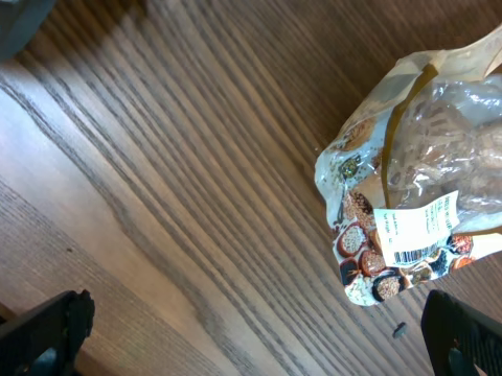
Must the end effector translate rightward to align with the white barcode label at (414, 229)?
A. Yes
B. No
A
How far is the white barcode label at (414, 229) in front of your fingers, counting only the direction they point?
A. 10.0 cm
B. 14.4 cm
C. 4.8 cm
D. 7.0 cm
D
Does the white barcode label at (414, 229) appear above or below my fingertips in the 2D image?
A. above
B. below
A
